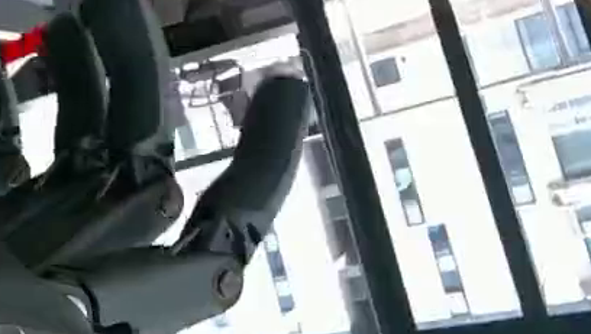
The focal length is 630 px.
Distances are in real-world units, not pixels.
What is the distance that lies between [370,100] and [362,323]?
1.20 meters

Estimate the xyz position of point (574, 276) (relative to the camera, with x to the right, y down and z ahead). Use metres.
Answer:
(1.201, 0.473, 3.089)

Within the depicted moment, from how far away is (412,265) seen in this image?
3310mm

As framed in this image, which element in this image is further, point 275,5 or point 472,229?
point 472,229

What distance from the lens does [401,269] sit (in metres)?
3.33

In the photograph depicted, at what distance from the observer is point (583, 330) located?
301.1cm

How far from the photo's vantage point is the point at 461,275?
3251 millimetres

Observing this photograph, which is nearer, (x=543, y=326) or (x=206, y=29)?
(x=206, y=29)

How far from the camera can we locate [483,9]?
3.20 metres

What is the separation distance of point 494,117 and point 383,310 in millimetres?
1074

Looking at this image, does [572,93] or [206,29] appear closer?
[206,29]

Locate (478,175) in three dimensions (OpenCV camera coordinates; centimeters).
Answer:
(85.2, 3.1, 322.6)

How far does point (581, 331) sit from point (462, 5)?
1.56 meters

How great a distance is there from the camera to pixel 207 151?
3.63 metres

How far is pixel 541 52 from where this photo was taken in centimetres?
313.5

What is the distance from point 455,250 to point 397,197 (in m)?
0.36

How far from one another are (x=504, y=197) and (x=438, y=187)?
0.30m

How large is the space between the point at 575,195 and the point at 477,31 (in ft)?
2.87

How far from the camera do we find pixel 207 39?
34.86 inches

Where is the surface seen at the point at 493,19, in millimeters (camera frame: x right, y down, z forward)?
(934, -721, 3189)

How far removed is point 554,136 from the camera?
3.12 metres
